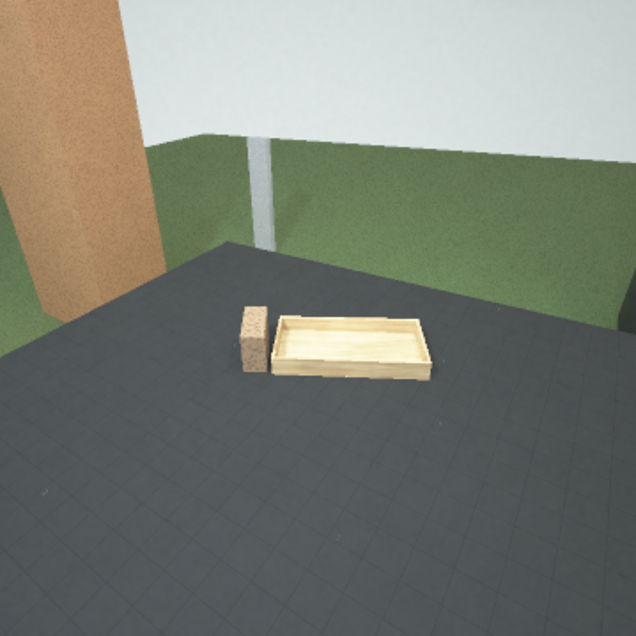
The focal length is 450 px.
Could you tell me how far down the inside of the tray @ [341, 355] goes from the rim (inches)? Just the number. 0.7
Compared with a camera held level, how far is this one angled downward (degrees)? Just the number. 31
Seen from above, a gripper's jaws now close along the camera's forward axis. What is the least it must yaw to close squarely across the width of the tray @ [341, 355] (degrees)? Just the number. 2
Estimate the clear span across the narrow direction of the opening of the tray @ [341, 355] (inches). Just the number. 3.1
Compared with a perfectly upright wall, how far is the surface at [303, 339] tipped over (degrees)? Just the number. 89
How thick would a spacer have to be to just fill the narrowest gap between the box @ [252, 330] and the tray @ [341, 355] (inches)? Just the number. 0.2
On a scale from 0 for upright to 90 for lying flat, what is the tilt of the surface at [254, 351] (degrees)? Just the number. 0
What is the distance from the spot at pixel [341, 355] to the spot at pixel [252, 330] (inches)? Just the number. 4.1
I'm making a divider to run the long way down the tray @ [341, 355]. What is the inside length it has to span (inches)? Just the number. 6.2
